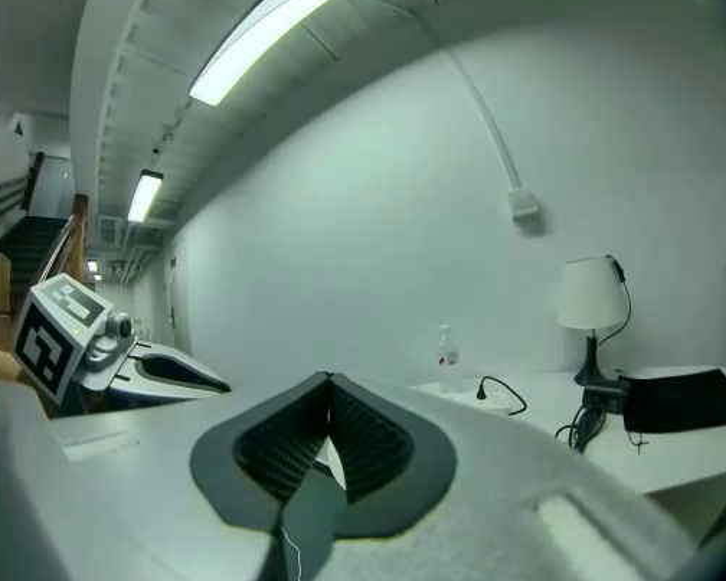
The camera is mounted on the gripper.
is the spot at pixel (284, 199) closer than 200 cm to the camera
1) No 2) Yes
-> 2)
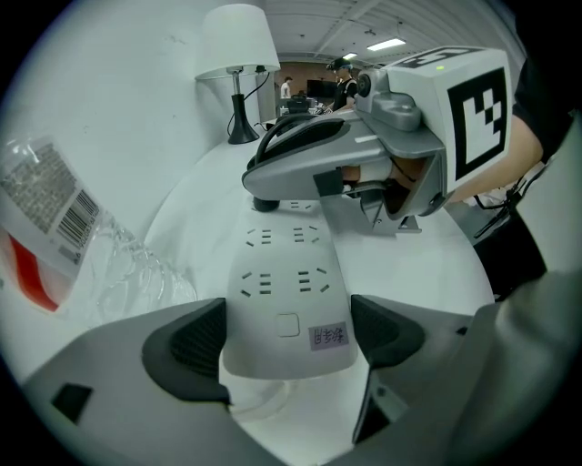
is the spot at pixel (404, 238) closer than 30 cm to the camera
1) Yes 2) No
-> 1)
